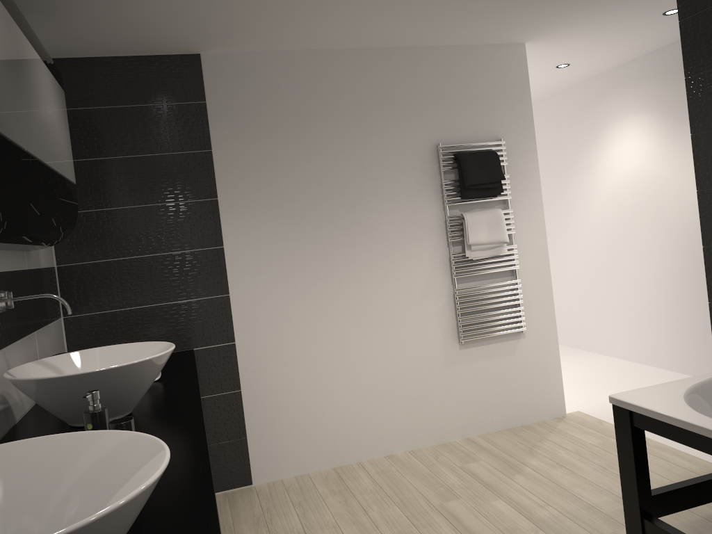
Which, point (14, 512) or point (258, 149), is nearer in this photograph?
point (14, 512)

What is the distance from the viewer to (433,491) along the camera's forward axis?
324 cm

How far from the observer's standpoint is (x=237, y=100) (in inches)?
142

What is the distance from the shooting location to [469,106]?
401cm

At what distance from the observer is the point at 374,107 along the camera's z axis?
12.6 feet

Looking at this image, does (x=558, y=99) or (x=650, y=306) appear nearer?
(x=650, y=306)

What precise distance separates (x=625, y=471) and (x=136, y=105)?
2.99m

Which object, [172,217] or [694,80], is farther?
[172,217]

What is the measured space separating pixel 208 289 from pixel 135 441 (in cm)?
242

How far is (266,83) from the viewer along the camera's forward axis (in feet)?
12.0

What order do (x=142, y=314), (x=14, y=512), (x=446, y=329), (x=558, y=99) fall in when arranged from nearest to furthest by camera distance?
(x=14, y=512) < (x=142, y=314) < (x=446, y=329) < (x=558, y=99)

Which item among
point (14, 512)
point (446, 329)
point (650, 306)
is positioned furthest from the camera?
point (650, 306)

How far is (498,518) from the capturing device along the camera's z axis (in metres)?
2.86

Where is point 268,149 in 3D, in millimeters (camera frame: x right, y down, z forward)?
(-520, -573, 3646)

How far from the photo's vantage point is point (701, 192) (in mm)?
3031

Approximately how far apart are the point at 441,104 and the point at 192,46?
157 cm

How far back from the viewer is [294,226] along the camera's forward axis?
368cm

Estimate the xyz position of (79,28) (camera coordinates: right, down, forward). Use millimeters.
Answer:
(-1331, -1052, 2967)

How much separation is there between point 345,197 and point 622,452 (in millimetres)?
2110

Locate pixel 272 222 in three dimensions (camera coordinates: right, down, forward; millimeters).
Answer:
(-492, -146, 3648)

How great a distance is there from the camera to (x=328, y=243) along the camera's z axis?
3.74 metres

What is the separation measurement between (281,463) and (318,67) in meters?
2.38

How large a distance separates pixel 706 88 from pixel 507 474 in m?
2.20
